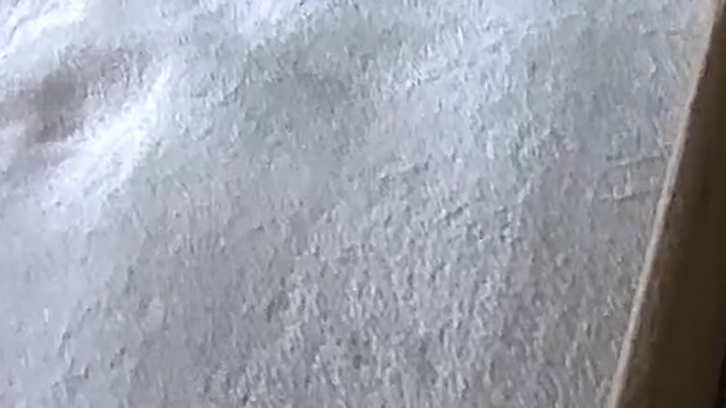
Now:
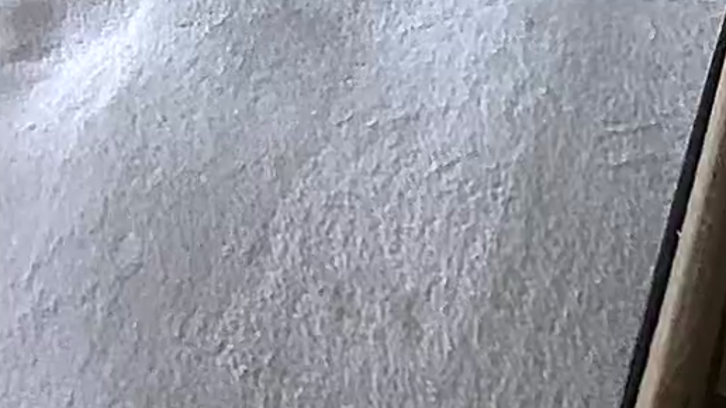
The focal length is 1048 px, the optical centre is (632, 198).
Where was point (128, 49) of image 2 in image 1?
[147, 122]
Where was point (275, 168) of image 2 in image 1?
[290, 226]
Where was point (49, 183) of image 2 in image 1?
[77, 256]
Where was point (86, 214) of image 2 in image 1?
[112, 283]
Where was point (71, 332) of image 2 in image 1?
[101, 396]
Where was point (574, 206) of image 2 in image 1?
[581, 241]
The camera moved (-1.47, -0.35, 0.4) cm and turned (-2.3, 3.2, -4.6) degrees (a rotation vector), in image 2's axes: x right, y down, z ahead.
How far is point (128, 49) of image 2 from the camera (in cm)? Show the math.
Same point in image 1: (147, 122)
Lens distortion: too large to triangulate
Estimated depth ≈ 33.1 cm
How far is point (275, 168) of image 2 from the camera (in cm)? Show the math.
Same point in image 1: (290, 226)
Lens distortion: too large to triangulate
Estimated depth ≈ 29.1 cm
